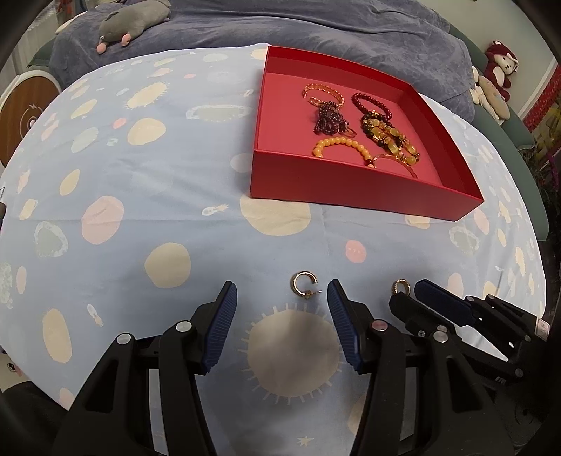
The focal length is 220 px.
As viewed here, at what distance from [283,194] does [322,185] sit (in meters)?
0.03

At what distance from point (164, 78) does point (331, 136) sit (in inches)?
10.62

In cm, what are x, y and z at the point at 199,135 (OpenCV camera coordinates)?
(-8.0, -9.1, 18.8)

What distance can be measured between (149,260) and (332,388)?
15.5 centimetres

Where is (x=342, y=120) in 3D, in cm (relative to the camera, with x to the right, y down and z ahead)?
(7.3, -12.6, 22.5)

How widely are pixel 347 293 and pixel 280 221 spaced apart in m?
0.07

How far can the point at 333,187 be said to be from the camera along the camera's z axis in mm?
151

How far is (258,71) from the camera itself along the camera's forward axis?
26.8 centimetres

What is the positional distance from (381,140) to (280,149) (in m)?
0.13

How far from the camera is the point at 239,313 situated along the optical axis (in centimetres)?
12.8

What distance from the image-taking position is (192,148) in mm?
179

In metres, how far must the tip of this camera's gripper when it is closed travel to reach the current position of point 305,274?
0.02

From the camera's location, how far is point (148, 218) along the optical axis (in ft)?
0.47

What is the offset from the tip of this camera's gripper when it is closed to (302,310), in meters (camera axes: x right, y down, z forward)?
(0.015, 0.020, 0.005)

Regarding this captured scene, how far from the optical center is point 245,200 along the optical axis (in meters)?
0.16

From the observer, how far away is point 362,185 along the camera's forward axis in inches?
5.80

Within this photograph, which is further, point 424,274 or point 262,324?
point 424,274

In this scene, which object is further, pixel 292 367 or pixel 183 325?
pixel 292 367

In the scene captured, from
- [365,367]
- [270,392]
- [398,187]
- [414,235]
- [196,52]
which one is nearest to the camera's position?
[365,367]

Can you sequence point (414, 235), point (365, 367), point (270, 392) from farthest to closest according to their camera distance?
point (414, 235) → point (270, 392) → point (365, 367)

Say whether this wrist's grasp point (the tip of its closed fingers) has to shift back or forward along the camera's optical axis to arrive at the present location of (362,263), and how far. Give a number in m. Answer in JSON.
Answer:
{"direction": "forward", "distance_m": 0.027}

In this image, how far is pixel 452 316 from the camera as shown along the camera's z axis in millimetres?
109

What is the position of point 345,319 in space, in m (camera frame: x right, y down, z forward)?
(0.028, 0.040, 0.086)

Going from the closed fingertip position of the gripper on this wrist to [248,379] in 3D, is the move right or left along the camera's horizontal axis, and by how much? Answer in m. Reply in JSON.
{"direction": "left", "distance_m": 0.020}

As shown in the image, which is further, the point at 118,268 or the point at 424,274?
the point at 424,274

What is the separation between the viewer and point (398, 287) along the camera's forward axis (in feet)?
0.50

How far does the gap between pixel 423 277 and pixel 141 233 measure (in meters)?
0.24
